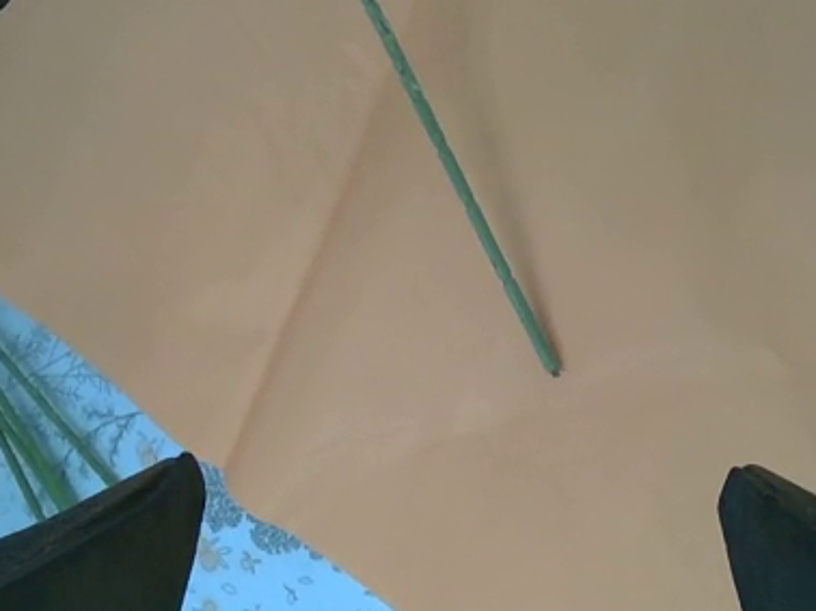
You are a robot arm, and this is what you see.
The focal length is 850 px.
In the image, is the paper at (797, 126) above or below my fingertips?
Above.
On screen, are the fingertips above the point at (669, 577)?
Yes.
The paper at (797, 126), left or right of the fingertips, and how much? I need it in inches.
4.2 inches to the right.
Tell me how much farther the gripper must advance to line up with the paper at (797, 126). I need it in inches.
6.2 inches.
